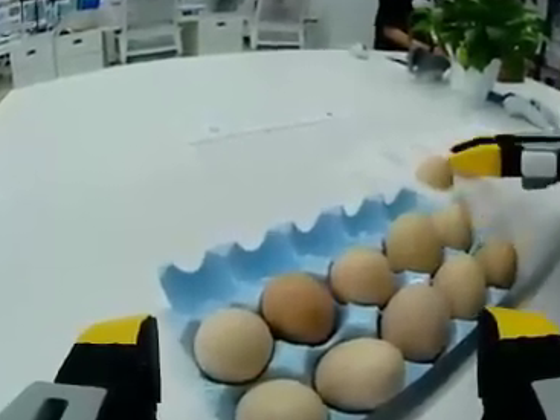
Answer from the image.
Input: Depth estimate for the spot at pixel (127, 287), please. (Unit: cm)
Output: Around 22.9 centimetres
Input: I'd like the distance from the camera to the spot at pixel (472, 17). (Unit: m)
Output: Around 0.601 metres
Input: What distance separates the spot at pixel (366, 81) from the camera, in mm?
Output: Around 755 millimetres
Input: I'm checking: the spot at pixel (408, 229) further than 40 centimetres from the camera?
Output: Nope
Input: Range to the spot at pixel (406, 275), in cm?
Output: Around 20.1 centimetres
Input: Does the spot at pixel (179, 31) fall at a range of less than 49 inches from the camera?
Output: Nope
